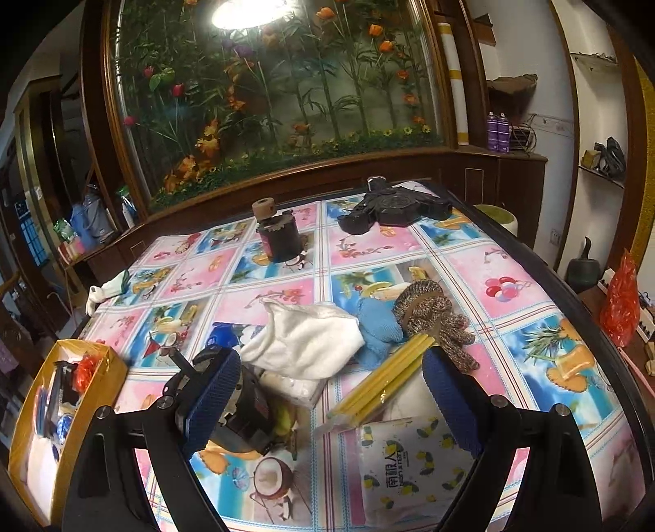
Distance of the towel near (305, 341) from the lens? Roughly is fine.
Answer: It's roughly 0.16m from the lens.
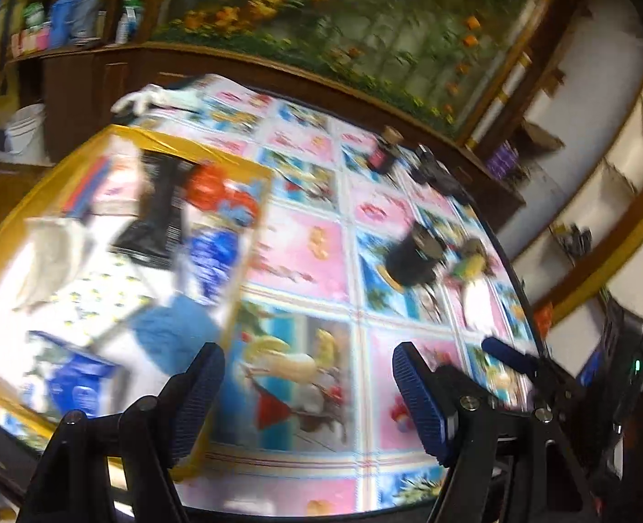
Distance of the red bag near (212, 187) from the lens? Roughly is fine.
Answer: It's roughly 0.27m from the lens.
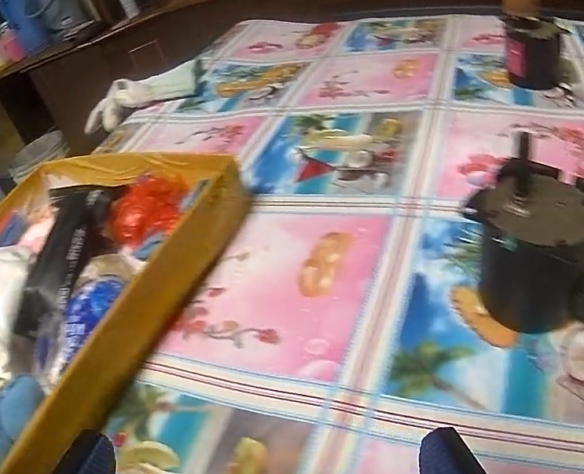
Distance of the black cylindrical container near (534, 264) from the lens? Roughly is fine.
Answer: It's roughly 0.19m from the lens.
